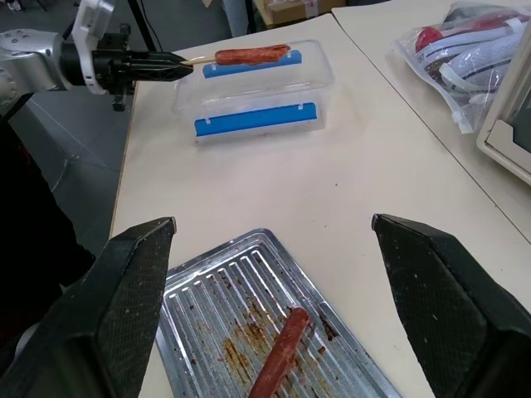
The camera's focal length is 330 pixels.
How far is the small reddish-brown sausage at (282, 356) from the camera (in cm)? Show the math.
Actual size ≈ 1.8 cm
Endpoints: (271, 351), (293, 362)
Size in pixels = sqrt((293 - 271)^2 + (362 - 351)^2) = 25 px
Depth = focal length * actual size / size in pixels = 330 * 1.8 / 25 = 23.8 cm
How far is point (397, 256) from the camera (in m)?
0.09
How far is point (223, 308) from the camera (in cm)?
28.2
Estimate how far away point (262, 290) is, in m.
0.29
